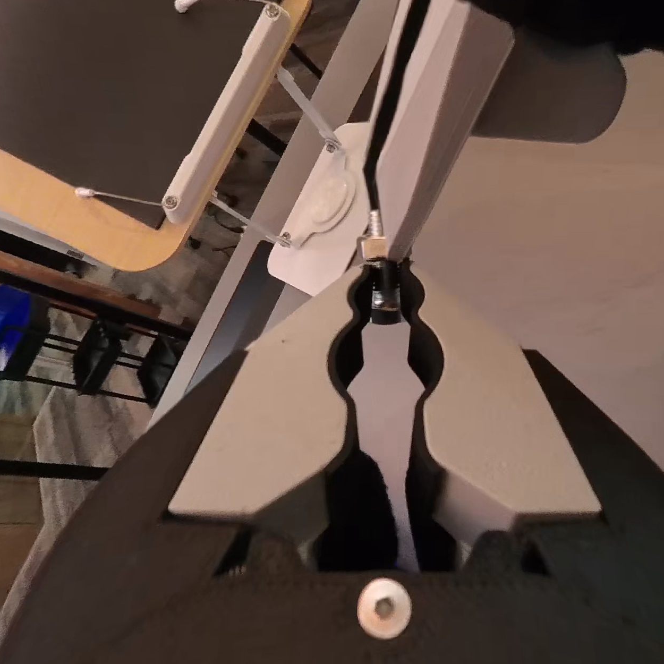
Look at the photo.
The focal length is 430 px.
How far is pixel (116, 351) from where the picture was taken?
In camera coordinates, pixel (116, 351) has a depth of 200.2 cm.
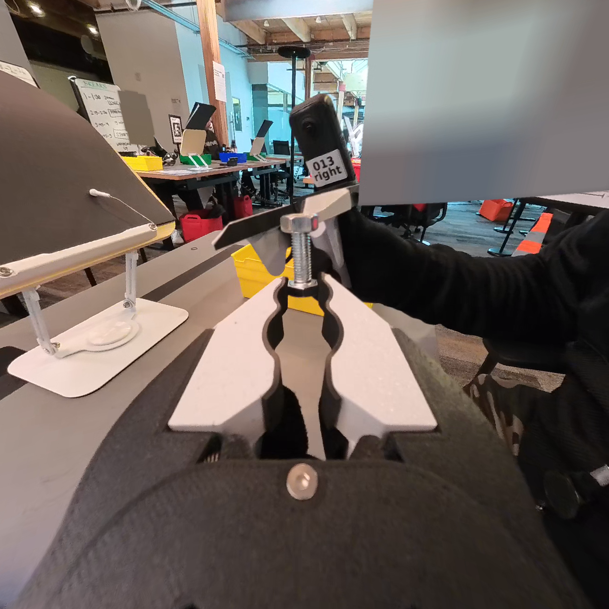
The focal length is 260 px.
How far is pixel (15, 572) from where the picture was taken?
In camera coordinates, pixel (15, 572) has a depth of 20.9 cm.
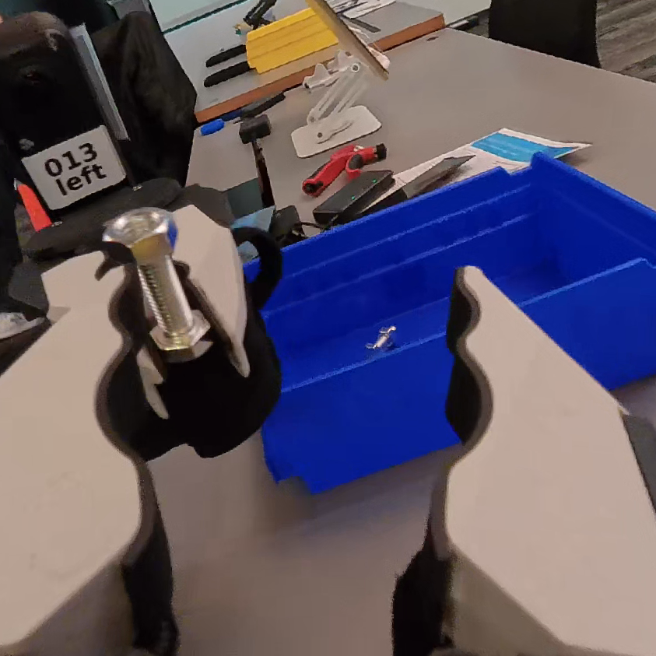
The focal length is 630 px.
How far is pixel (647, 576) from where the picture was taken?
In camera coordinates, pixel (647, 576) has a depth of 7.0 cm.
